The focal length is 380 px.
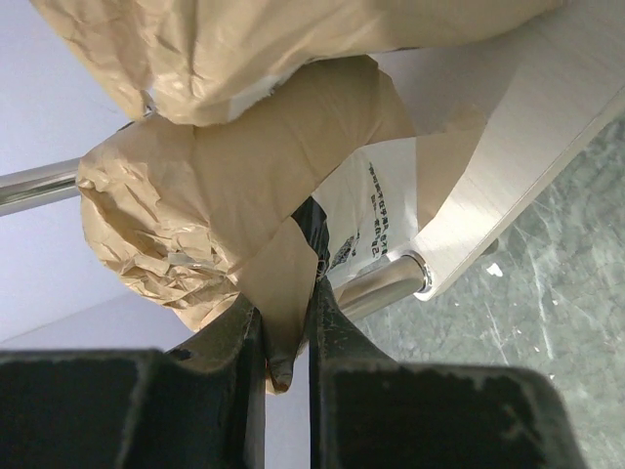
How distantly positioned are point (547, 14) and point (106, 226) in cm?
16.6

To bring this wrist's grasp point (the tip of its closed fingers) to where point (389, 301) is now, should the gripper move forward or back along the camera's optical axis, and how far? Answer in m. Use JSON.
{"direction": "forward", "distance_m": 0.094}

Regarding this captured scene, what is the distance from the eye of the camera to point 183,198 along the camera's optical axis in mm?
109

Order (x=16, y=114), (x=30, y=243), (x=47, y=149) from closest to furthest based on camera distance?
1. (x=16, y=114)
2. (x=47, y=149)
3. (x=30, y=243)

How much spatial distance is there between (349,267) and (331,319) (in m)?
0.048

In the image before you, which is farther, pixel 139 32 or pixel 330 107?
pixel 330 107

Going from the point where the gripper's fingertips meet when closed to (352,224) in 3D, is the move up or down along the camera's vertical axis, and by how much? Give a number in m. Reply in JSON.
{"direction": "up", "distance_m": 0.023}

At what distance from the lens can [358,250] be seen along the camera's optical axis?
145 millimetres

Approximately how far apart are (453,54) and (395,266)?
0.416 ft

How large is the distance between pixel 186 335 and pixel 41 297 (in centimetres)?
56.8

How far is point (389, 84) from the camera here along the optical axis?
150mm

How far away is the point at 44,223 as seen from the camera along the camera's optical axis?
0.432 meters

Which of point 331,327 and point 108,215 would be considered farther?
point 108,215

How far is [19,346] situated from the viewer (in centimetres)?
54.6

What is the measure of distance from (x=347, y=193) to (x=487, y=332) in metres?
0.240

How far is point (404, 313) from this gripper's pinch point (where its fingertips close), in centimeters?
29.7

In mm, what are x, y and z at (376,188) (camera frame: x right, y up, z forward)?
(24, 18, 143)

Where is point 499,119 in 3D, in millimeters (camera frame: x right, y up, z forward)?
(80, 50, 161)

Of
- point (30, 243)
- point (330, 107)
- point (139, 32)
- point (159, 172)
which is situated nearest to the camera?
point (139, 32)

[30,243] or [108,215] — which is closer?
[108,215]

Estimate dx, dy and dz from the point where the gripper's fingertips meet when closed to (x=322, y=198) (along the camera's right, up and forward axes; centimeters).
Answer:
(0.2, 3.1, -2.5)

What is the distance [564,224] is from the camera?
22.0 centimetres

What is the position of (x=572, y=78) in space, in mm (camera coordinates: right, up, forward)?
(90, 55, 131)

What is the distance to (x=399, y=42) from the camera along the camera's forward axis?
106 mm

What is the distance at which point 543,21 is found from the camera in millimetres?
132

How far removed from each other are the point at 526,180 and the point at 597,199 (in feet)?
0.235

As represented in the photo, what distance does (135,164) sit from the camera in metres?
0.111
